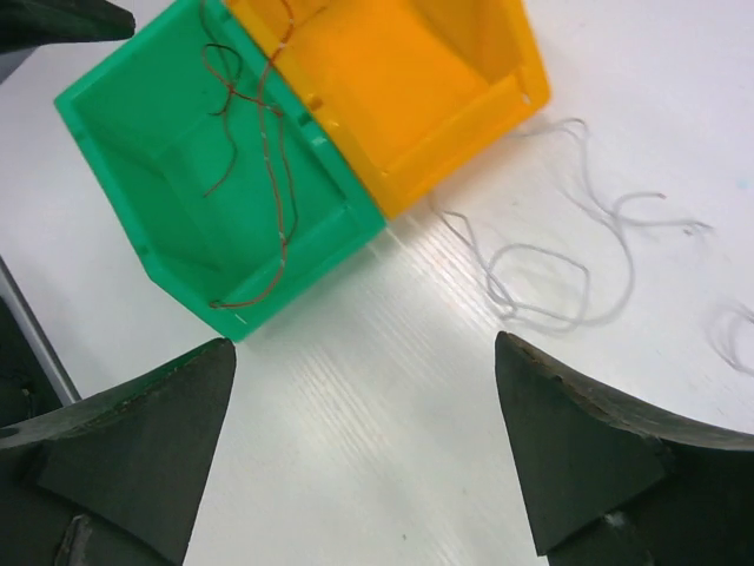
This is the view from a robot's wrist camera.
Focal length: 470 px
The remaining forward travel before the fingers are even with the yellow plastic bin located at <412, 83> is 222 millimeters.
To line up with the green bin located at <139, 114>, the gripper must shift left.
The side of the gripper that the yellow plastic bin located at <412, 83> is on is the right.
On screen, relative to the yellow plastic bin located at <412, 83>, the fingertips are lower.
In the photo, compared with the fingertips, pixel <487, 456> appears lower.
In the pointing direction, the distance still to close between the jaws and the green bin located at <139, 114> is 212 millimeters.
